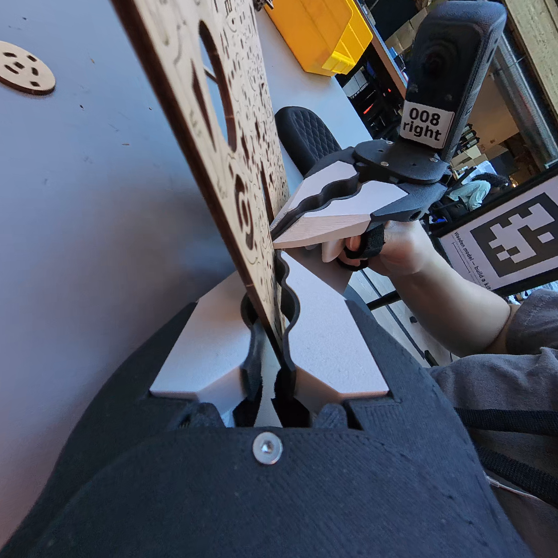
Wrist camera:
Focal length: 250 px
> Please report the distance between the lens and the round wooden disc seen at [17, 67]. Report lengths in inches. No need to be exact. Number only.
5
> Distance of the grey desk seen at [59, 188] relative to the round wooden disc seen at [17, 67] (inches)? No need to be exact. Number only.
3
> The grey desk seen at [59, 188] is how far from the camera (inches)? No need to be exact. Number only.
4
> Give me the range from the camera to the yellow bin seen at [321, 28]. Report lengths in inches. No need to be exact. Number only.
16
> Please report the distance between the lens and the point at [269, 292]. Report lengths in inches. No need to be exact. Number only.
4
> I want to know how far the laser-cut wooden sheet seen at [235, 133] is from the camera. Report lengths in inches. No need to be exact. Number only.
3
> Tell me the distance from the viewpoint to the point at [450, 81]. Report lengths in inches. No need to be exact. Number only.
6
> Do you think the point at [305, 56] or the point at [524, 520] is closer to the camera?
point at [524, 520]
